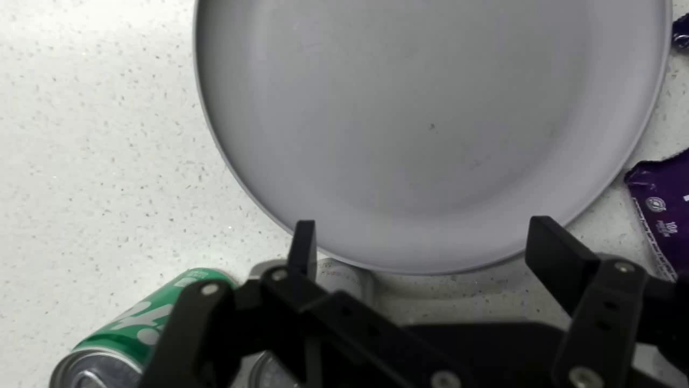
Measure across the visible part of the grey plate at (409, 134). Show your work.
Real size ≈ 24.8 cm
Edge pixels: (213, 137), (639, 137)
Size in pixels = 639 − 213 = 426 px
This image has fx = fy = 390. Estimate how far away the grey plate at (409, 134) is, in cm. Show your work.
Depth = focal length × real size ÷ size in pixels = 390 × 24.8 ÷ 426 = 22.7 cm
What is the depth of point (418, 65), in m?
0.236
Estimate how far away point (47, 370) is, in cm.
30.0
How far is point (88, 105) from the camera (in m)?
0.262
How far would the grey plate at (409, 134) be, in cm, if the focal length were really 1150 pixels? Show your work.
Depth = focal length × real size ÷ size in pixels = 1150 × 24.8 ÷ 426 = 66.9 cm
